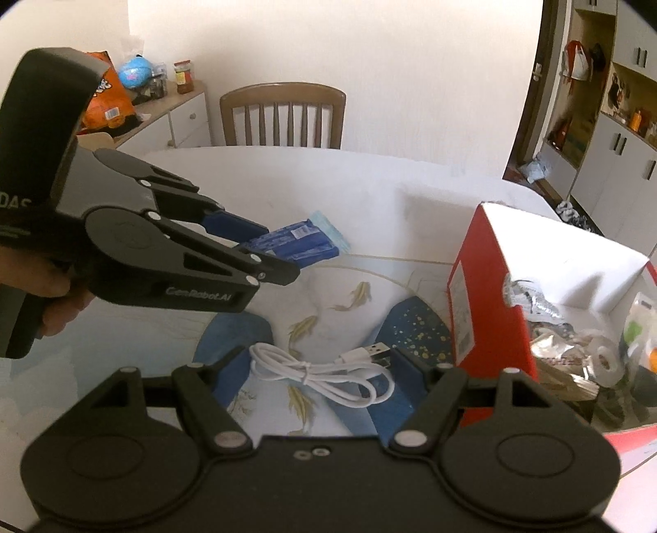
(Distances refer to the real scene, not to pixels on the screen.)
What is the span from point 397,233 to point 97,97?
0.696 metres

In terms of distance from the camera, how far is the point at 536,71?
157.8 cm

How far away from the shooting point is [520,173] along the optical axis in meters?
2.090

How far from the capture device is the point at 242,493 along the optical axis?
0.042 metres

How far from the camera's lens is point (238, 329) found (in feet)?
0.810

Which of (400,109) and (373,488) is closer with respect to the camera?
(373,488)

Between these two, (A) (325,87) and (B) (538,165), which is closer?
(A) (325,87)

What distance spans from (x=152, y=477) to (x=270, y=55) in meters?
1.092

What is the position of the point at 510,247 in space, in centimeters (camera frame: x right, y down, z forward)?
(17.1, -3.0, 23.9)

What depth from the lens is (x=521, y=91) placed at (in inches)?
29.96

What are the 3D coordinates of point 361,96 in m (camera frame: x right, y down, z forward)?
(0.133, -0.617, 0.888)

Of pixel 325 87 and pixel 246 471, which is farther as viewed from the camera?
pixel 325 87

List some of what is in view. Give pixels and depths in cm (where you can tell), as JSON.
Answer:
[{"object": "packet", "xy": [296, 242]}, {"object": "white USB cable", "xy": [325, 373]}, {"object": "red box", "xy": [489, 312], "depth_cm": 18.2}, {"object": "wooden chair", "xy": [283, 94], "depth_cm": 84.6}]

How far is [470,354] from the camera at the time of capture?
0.648 ft

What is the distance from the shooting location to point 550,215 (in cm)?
40.9

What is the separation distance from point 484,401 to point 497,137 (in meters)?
1.185

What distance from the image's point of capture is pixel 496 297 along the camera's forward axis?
0.572 feet

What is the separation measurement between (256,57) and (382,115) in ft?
1.557
